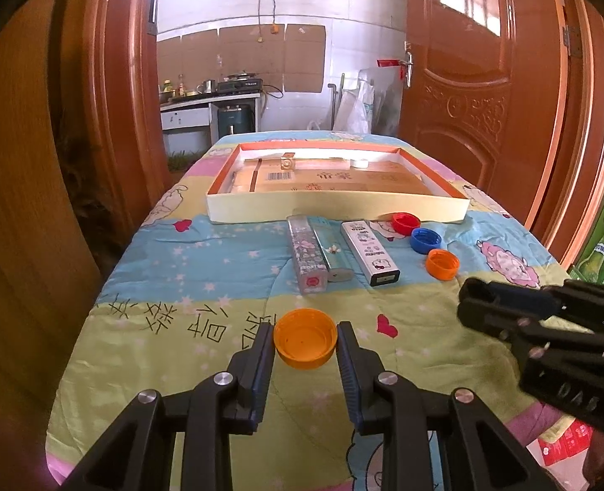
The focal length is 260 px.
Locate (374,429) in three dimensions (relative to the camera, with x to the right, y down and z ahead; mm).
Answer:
(22, 56, 62)

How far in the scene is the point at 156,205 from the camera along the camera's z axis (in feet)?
0.955

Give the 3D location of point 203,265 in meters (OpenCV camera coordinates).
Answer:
(-0.082, 0.016, 0.201)

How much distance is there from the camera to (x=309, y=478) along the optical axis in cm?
8.1

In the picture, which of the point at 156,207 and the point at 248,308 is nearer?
the point at 248,308

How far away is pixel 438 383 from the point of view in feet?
0.394

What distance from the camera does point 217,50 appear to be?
1.635m

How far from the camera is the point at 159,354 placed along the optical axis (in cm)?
13.1

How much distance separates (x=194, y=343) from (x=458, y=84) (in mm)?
1024

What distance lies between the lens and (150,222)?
0.851ft

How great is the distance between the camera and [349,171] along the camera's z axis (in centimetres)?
37.0

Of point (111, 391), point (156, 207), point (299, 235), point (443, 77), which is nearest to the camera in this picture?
point (111, 391)

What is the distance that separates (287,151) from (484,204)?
1.152 ft

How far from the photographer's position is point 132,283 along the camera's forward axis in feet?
0.585

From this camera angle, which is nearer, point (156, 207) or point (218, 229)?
point (218, 229)

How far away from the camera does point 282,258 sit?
21.4cm

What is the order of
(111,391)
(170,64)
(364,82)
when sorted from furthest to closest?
(170,64) > (364,82) > (111,391)

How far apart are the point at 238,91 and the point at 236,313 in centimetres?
174.0

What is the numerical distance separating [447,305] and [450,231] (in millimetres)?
123

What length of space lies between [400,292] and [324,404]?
0.104 meters

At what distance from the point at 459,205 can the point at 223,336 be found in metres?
0.284

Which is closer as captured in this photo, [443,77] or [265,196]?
[265,196]

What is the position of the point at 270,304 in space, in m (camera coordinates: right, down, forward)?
(-0.022, 0.040, 0.172)
